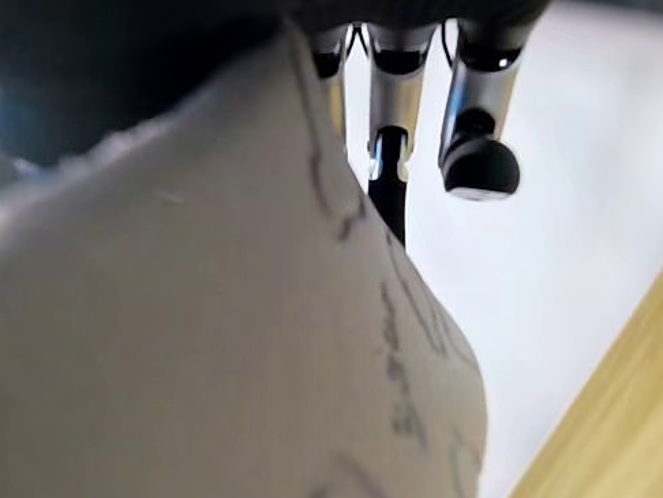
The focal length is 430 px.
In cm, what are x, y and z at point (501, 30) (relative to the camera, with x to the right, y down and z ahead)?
(3.1, -4.0, 7.9)

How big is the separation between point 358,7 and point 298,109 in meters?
0.02

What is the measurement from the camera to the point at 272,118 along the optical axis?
0.06 m

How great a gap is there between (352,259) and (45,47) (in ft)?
0.17

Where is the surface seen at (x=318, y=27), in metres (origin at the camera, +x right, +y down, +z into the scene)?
(-0.002, -0.035, 0.068)

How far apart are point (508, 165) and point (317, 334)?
0.09 metres

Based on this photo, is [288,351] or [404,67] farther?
[404,67]

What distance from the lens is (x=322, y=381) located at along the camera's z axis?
0.210 feet

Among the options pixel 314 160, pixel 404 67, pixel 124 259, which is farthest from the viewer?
pixel 404 67

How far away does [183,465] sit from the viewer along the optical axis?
4.3 centimetres

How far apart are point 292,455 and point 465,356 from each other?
6.4 cm

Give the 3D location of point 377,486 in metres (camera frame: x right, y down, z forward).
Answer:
(0.007, 0.037, 0.066)

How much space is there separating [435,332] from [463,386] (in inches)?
0.63

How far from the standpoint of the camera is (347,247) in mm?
73

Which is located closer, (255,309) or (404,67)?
(255,309)

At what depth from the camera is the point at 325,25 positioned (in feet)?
0.22

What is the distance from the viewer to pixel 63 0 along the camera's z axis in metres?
0.04

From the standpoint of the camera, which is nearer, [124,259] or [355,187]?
[124,259]

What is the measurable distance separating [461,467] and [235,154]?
0.08 metres

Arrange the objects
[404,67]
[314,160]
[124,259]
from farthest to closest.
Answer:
1. [404,67]
2. [314,160]
3. [124,259]

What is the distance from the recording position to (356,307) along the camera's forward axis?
0.241 ft

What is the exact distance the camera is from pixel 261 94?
0.200 feet

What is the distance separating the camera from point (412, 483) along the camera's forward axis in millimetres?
73
